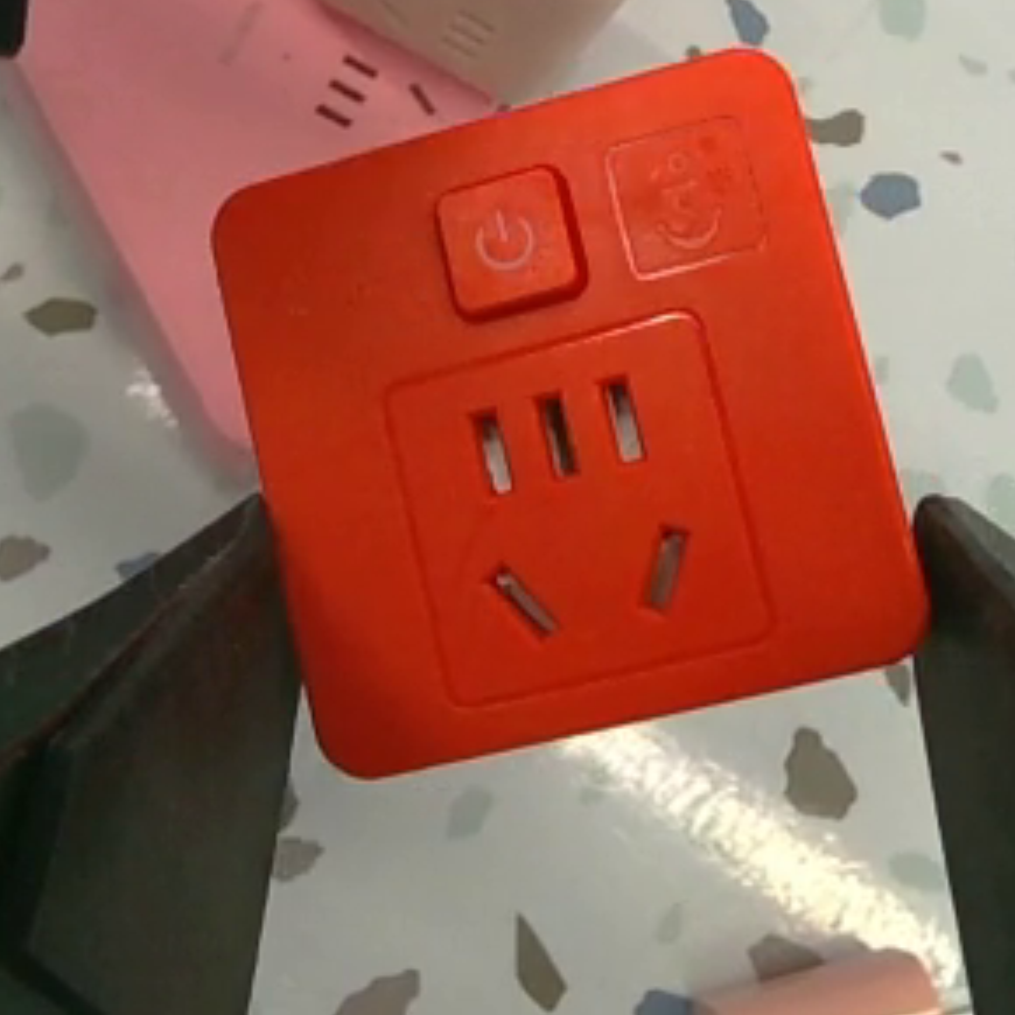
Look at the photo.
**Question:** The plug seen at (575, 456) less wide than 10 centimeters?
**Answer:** yes

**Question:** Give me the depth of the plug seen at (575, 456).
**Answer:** 12.7 centimeters

